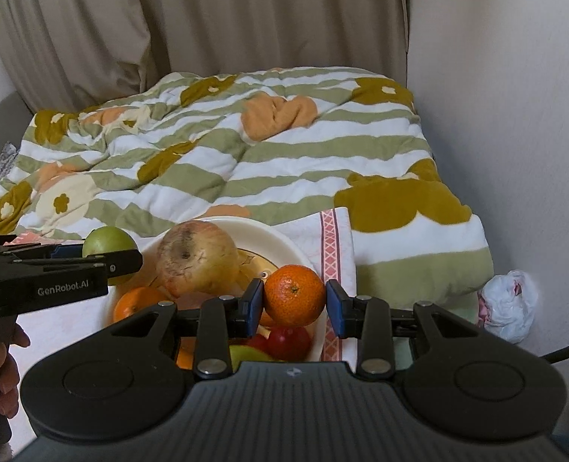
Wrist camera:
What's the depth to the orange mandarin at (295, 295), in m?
0.132 metres

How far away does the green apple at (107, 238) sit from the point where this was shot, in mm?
199 millimetres

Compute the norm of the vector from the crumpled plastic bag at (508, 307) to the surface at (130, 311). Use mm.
641 millimetres

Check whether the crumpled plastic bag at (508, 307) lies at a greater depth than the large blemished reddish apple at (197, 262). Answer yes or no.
yes

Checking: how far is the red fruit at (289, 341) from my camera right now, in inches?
7.2 inches

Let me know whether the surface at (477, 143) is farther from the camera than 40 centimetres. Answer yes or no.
yes

